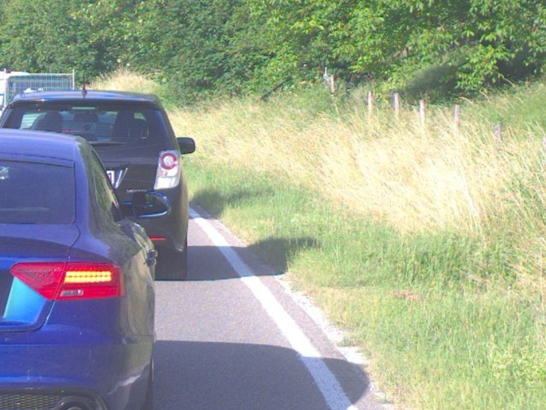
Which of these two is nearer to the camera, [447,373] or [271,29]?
[447,373]

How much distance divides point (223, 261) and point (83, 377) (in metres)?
13.5

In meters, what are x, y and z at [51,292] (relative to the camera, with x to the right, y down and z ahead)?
(-0.85, 0.33, 8.81)

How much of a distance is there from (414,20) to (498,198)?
74.7 ft

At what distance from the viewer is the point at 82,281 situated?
29.1ft

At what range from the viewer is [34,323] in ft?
28.8

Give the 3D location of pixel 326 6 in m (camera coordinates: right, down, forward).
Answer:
(1.21, -4.42, 51.96)

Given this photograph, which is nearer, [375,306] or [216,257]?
[375,306]

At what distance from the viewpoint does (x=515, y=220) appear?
22.7 m

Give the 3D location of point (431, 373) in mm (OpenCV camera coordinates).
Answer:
(854, 902, 12578)

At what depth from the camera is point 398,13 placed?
4699cm

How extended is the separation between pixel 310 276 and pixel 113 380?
11.6 meters

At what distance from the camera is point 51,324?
8792mm

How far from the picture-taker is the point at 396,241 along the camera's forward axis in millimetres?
21184

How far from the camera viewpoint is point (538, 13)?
47355 mm

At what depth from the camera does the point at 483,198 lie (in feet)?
84.5

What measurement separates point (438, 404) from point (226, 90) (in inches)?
2541

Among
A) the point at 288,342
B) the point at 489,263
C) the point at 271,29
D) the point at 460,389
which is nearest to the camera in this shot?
the point at 460,389

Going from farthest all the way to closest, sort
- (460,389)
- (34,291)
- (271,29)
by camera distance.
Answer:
1. (271,29)
2. (460,389)
3. (34,291)

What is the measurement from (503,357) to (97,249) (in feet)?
13.0

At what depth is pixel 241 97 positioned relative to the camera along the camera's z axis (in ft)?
231

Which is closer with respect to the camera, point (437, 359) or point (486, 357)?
point (486, 357)

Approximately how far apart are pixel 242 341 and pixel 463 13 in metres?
33.1
